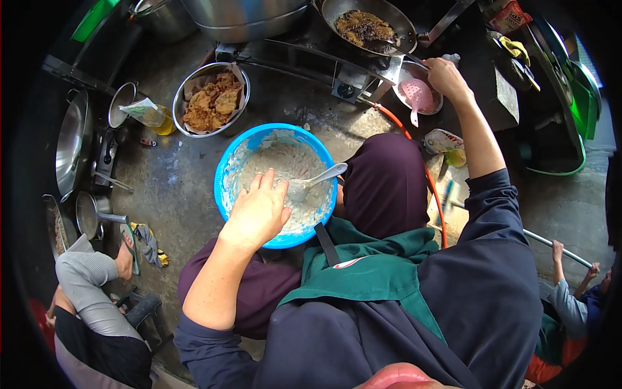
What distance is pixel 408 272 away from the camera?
0.225m

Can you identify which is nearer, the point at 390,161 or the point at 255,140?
the point at 390,161

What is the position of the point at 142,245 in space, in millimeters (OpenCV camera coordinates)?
(-835, 216, 656)

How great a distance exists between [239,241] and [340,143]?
1.899 feet

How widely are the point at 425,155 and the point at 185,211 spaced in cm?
102.7

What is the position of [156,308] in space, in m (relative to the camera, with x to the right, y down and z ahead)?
(-0.808, 0.542, 0.636)

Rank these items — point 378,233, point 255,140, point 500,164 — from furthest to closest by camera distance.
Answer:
point 255,140 > point 378,233 > point 500,164

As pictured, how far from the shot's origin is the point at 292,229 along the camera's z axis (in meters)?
0.528

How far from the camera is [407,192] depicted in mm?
309

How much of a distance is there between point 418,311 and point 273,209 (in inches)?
8.94

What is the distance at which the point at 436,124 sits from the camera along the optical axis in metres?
0.683

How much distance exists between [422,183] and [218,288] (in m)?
0.369

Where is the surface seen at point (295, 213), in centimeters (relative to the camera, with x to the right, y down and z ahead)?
(-6.0, 3.7, 54.5)

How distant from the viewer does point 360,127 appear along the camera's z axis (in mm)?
719

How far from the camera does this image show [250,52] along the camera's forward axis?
2.090 ft

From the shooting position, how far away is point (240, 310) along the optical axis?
0.285 m

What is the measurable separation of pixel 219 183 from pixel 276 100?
428mm

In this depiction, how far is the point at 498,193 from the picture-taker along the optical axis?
8.26 inches

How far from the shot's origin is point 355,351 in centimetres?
13.3

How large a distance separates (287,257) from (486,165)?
704 millimetres

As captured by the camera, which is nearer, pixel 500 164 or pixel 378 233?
pixel 500 164

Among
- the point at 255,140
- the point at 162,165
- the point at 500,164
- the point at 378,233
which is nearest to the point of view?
the point at 500,164
